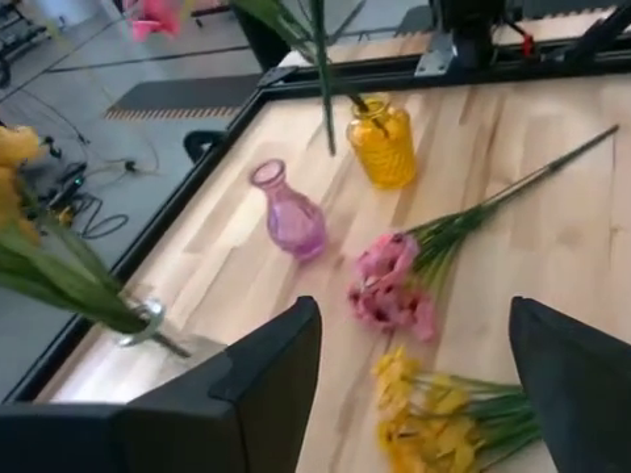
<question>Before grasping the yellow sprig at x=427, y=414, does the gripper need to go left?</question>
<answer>No.</answer>
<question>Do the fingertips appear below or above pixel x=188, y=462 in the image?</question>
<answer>The fingertips appear above pixel x=188, y=462 in the image.</answer>
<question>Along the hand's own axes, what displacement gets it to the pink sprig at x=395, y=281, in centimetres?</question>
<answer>It's 0.3 centimetres right, 9.5 centimetres down and 21.8 centimetres forward in the gripper's frame.</answer>
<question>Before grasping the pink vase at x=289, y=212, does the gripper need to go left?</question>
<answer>Yes.</answer>
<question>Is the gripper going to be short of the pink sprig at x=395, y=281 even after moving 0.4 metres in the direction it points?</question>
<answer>No.</answer>
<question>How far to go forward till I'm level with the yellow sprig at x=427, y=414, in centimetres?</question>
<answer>14.1 centimetres.</answer>
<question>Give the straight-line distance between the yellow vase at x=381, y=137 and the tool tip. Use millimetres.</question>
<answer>I estimate 381 millimetres.</answer>
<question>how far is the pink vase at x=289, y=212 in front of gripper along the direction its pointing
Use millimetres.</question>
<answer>The pink vase at x=289, y=212 is 319 millimetres ahead.</answer>
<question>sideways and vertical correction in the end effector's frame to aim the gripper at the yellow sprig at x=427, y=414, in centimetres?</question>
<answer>It's 2.4 centimetres right and 16.0 centimetres down.</answer>
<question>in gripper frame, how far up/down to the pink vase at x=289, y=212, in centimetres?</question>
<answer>The gripper's vertical error to the pink vase at x=289, y=212, expressed in its own frame, is 6.5 centimetres down.</answer>
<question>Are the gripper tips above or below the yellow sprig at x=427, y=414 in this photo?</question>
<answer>The gripper tips appear above the yellow sprig at x=427, y=414 in the photo.</answer>
